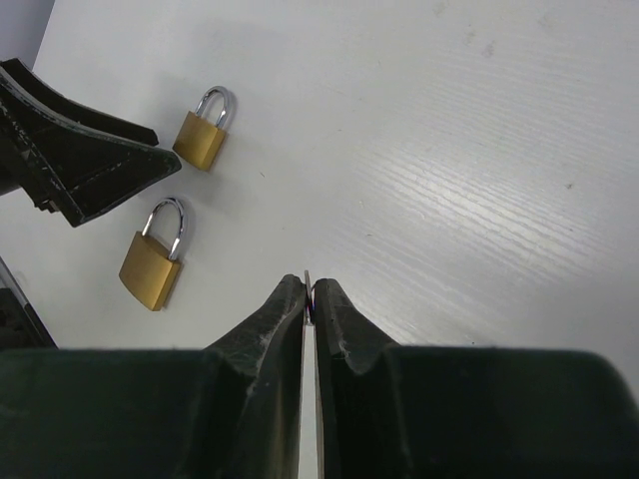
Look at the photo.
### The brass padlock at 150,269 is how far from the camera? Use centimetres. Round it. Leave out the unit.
36

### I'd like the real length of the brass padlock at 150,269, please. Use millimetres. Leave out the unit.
100

